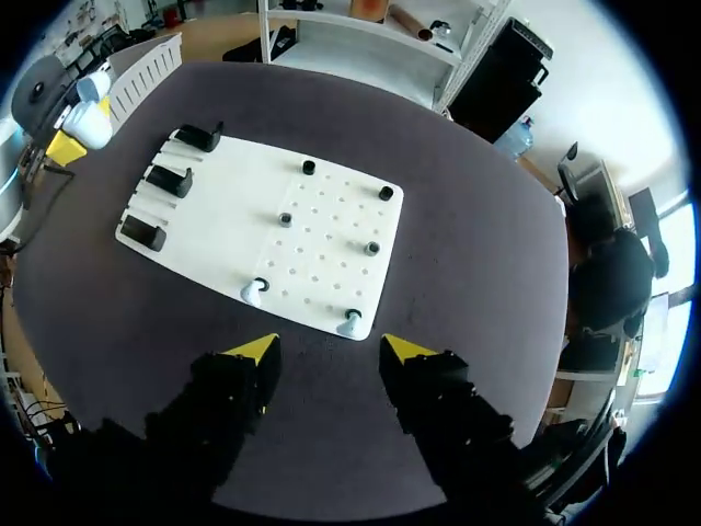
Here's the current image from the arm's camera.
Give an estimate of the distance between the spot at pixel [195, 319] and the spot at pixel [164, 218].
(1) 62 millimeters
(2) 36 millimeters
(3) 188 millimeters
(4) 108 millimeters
(4) 108 millimeters
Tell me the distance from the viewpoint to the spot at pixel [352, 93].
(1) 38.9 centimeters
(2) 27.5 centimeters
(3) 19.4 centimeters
(2) 27.5 centimeters
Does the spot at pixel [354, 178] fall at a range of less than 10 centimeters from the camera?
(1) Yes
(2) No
(2) No
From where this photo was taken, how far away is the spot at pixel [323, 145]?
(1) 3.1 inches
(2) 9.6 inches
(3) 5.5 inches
(2) 9.6 inches
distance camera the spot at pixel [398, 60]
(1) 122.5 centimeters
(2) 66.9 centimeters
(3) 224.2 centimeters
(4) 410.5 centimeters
(1) 122.5 centimeters
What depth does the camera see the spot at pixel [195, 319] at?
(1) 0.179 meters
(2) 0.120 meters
(1) 0.179 meters
